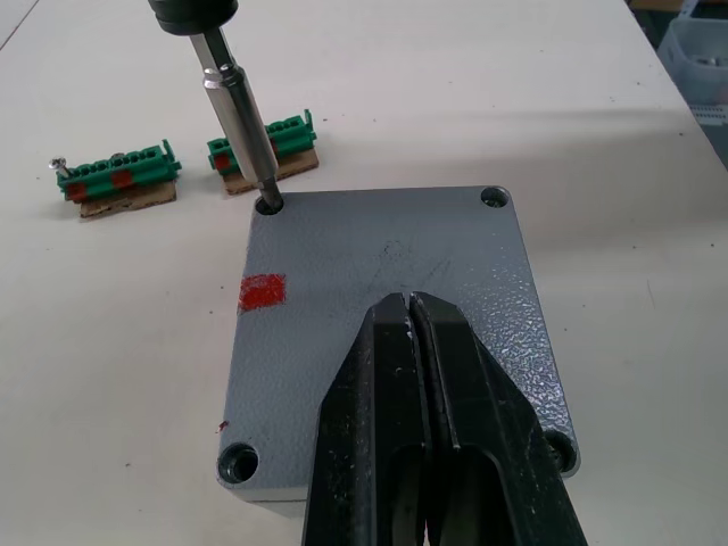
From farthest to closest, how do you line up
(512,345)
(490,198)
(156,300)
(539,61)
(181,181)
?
1. (539,61)
2. (181,181)
3. (156,300)
4. (490,198)
5. (512,345)

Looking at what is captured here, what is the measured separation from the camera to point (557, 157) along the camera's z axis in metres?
0.213

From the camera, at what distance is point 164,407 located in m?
0.150

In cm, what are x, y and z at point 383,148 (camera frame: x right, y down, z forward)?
(0.9, -6.0, 21.9)

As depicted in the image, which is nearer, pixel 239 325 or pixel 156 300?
pixel 239 325

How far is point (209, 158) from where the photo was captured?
0.201 metres

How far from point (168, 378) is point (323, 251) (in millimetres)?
84

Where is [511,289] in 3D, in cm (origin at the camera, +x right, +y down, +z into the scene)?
(3.5, 0.4, 10.7)

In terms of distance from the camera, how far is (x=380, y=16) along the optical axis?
0.922 feet

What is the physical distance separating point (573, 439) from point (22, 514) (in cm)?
15.8

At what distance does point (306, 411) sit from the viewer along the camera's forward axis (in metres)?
0.093

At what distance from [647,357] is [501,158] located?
10.7cm

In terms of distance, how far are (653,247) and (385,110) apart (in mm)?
141

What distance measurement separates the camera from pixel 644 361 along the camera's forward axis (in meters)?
0.156

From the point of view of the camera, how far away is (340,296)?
106 millimetres

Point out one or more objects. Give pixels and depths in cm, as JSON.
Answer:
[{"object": "speckled grey lid", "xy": [377, 273], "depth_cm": 10.9}]

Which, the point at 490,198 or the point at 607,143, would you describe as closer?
the point at 490,198

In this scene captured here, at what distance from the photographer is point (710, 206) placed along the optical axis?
0.193 meters
